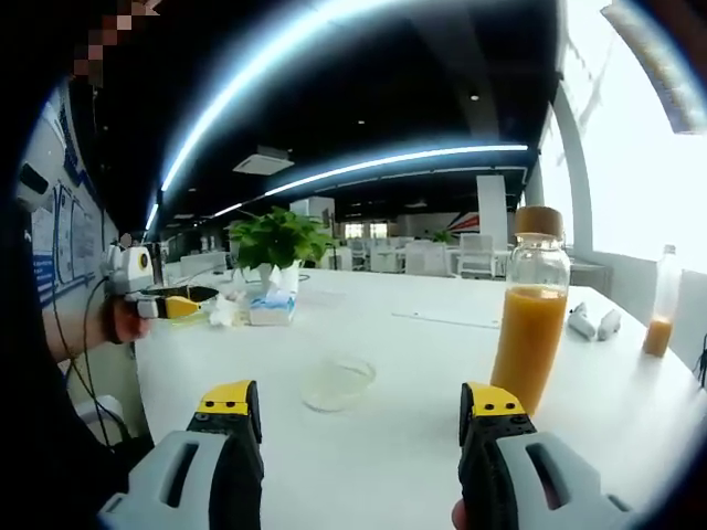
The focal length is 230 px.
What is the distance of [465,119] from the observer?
106.19 inches

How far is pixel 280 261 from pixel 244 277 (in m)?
0.685

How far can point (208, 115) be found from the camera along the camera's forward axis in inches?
79.97

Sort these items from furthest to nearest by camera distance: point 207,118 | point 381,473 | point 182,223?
1. point 182,223
2. point 207,118
3. point 381,473

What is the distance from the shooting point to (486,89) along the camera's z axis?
194.0cm

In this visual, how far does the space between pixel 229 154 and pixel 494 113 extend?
4.380 m

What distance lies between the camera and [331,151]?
12.598 ft

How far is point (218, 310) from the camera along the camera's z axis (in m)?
0.493

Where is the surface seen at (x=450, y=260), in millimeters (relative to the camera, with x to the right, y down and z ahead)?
(1110, -171, 2913)

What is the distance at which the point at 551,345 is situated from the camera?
0.509ft

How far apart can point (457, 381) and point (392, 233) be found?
504.2 centimetres

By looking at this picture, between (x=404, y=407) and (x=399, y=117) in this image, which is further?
(x=399, y=117)

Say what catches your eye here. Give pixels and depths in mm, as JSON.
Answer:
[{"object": "potted plant", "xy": [276, 237], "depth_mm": 684}, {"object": "bottle", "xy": [534, 321], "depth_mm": 159}]

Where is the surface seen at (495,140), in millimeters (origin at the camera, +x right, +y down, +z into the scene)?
(2255, -2291, 3115)

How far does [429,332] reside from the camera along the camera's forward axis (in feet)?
1.506

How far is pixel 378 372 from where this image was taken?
322 millimetres

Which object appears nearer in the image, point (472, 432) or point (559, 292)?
point (472, 432)

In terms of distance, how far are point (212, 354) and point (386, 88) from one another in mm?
3080
